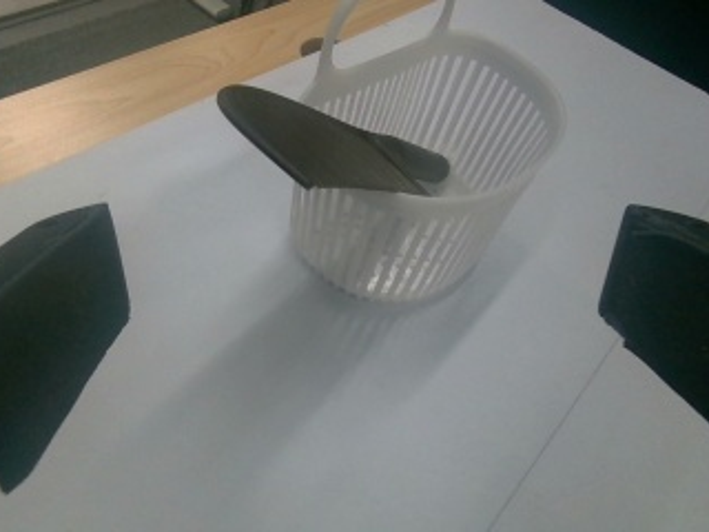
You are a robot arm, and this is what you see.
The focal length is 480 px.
How much distance separates the camera from the point at (535, 211) in m? Number only.
0.329
depth from camera for the point at (233, 333)
(Unit: m) Number only.
0.237
Which is at a greater distance from the camera, the point at (446, 171) or the point at (67, 295)?
point at (446, 171)
Using depth, how far is the point at (67, 295) from the point at (446, 171) in m? Number only.
0.266
Does the gap between the lens and the point at (406, 415) exceed 0.4 m? Answer yes or no.
No
How far does the point at (9, 340) sit from the point at (233, 333) in m? Number only.
0.182
Of the point at (9, 340) and the point at (202, 437), which sits deeper in the scene?
point at (202, 437)
